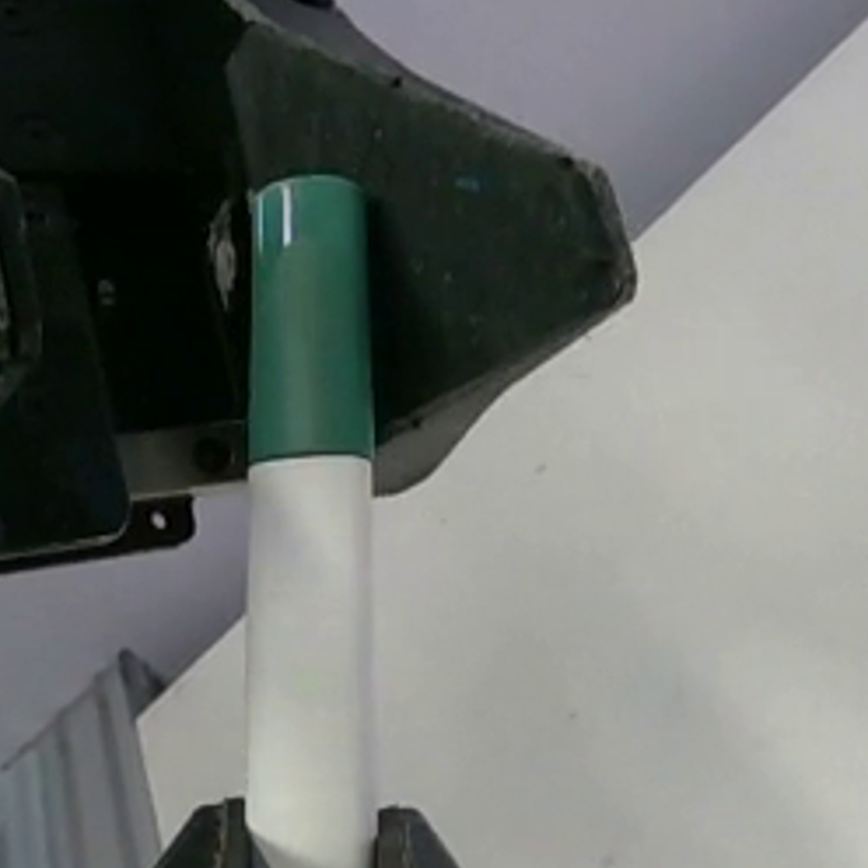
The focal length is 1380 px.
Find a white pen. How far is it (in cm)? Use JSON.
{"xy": [313, 663], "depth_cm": 13.2}
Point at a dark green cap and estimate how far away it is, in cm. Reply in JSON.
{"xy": [306, 316], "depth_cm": 13.9}
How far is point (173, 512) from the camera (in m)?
0.20
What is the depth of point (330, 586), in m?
0.13
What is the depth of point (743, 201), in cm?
57.2
